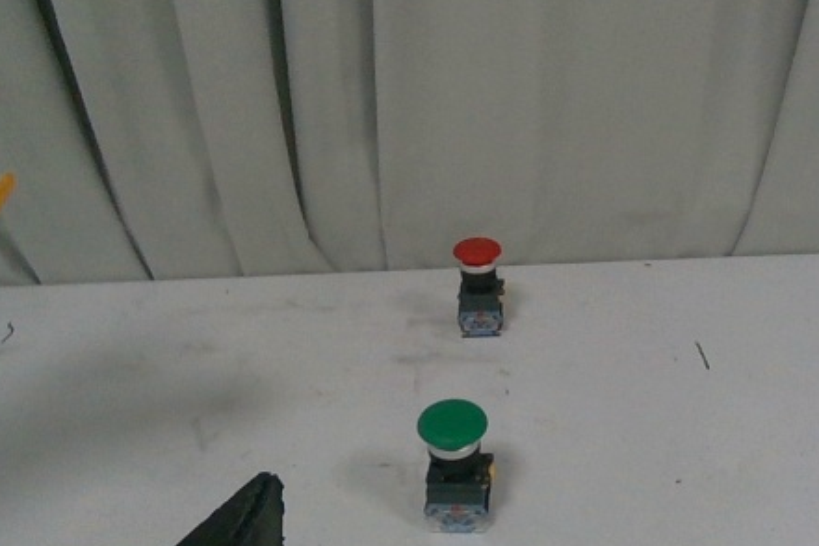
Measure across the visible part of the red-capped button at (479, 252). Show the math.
Actual size ≈ 3.6 cm
Edges: (454, 252), (500, 252)
Size in pixels = 500 - 454 = 46 px
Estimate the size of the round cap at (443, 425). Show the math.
Actual size ≈ 3.7 cm
Edges: (418, 425), (487, 425)
Size in pixels = 487 - 418 = 69 px
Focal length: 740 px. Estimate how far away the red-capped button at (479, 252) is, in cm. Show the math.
Distance from the camera = focal length * actual size / size in pixels = 740 * 3.6 / 46 = 57.9 cm
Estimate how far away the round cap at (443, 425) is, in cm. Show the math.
Distance from the camera = focal length * actual size / size in pixels = 740 * 3.7 / 69 = 39.7 cm
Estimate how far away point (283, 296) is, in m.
0.683
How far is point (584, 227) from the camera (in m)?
0.687
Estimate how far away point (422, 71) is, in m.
0.588
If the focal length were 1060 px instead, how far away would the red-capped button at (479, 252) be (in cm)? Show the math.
Distance from the camera = focal length * actual size / size in pixels = 1060 * 3.6 / 46 = 83.0 cm
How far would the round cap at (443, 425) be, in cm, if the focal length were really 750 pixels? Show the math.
Distance from the camera = focal length * actual size / size in pixels = 750 * 3.7 / 69 = 40.2 cm
